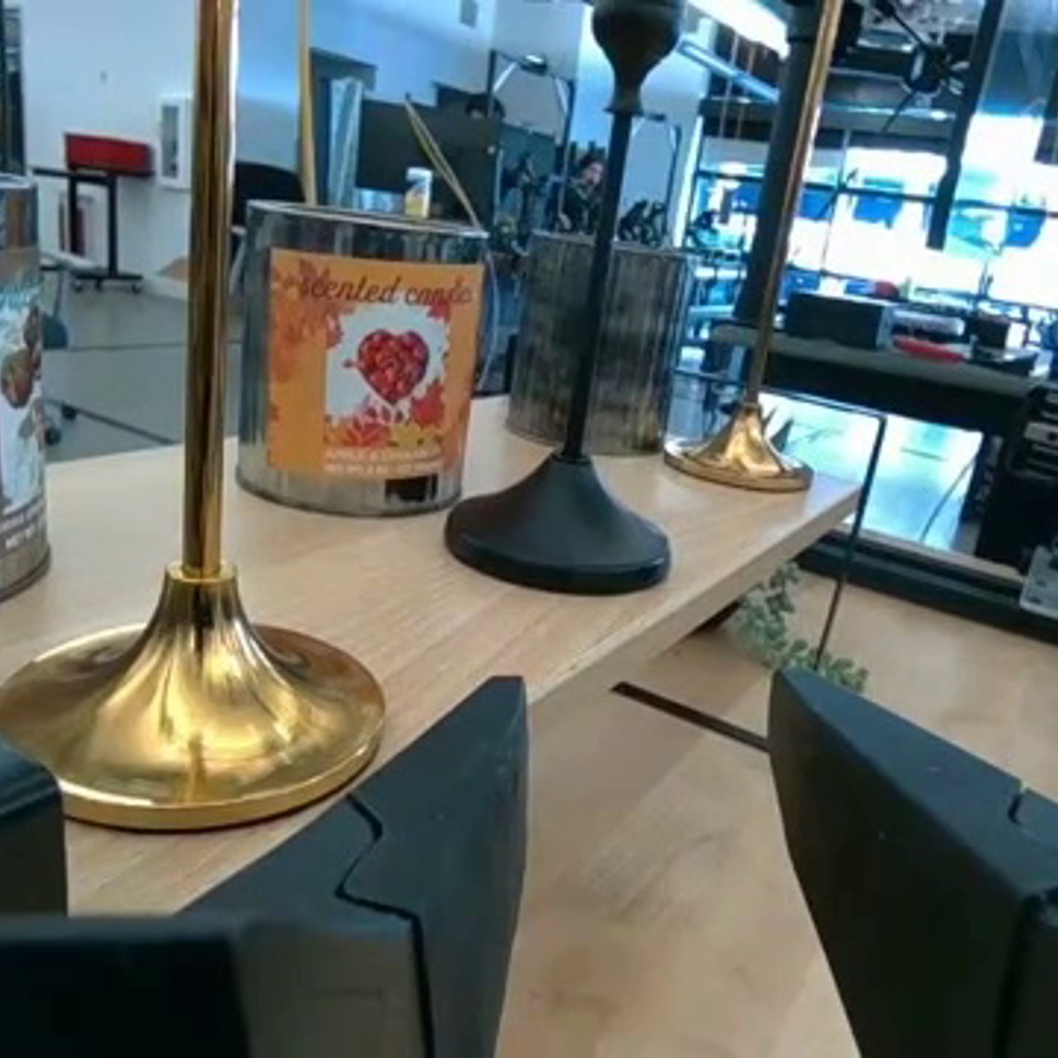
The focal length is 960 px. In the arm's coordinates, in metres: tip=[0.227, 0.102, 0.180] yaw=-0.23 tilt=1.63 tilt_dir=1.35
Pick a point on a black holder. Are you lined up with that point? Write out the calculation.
Black holder: at (542, 533)
Where the gripper would land, going straight down: (578, 1046)
Offset right in the image ≈ -0.010 m
Offset up in the image ≈ 0.157 m
Image right, in the arm's axes = (cos(yaw), sin(yaw)) = (cos(-0.23), sin(-0.23)) = (0.974, -0.228)
Image up, in the arm's axes = (-sin(yaw), cos(yaw)) = (0.228, 0.974)
Move = offset right × image right + offset up × image up = -0.010 × (0.974, -0.228) + 0.157 × (0.228, 0.974) = (0.026, 0.155) m
Target = tip + move = (0.227, 0.102) + (0.026, 0.155) = (0.253, 0.257) m
Length of the move = √(0.026² + 0.155²) = 0.157 m
Lined up (within 0.02 m)? 0.157 ≥ 0.02, so no
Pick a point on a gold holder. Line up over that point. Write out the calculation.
Gold holder: at (198, 721)
Where the gripper would land, going straight down: (578, 1046)
Offset right in the image ≈ -0.062 m
Offset up in the image ≈ 0.034 m
Image right, in the arm's axes = (cos(yaw), sin(yaw)) = (cos(-0.23), sin(-0.23)) = (0.974, -0.228)
Image up, in the arm's axes = (-sin(yaw), cos(yaw)) = (0.228, 0.974)
Move = offset right × image right + offset up × image up = -0.062 × (0.974, -0.228) + 0.034 × (0.228, 0.974) = (-0.053, 0.047) m
Target = tip + move = (0.227, 0.102) + (-0.053, 0.047) = (0.174, 0.149) m
Length of the move = √((-0.053)² + 0.047²) = 0.071 m
Lined up before the move (within 0.02 m)? 0.071 ≥ 0.02, so no
